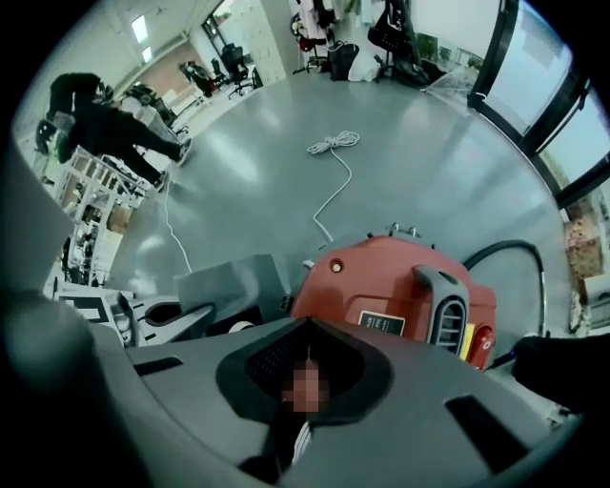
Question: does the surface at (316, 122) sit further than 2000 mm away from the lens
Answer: No.

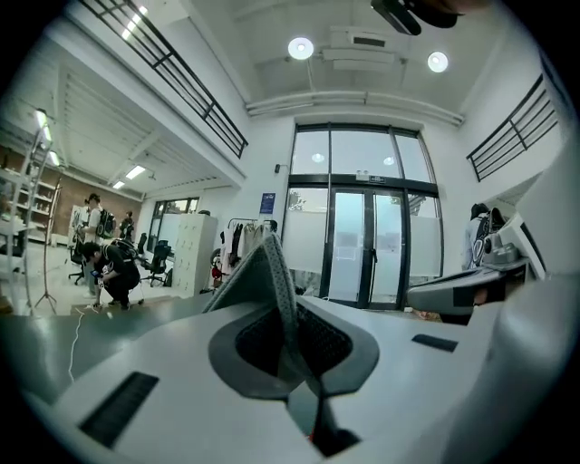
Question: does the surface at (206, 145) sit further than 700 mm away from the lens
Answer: Yes.

